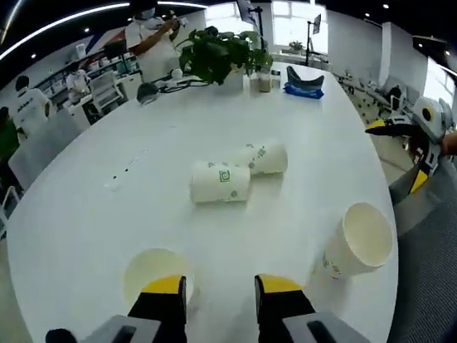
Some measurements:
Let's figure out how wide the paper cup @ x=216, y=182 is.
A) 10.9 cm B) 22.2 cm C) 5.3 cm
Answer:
C)
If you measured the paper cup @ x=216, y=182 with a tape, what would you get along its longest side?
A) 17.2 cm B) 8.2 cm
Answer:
B)
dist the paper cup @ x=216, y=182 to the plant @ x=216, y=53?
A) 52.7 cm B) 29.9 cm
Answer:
A)
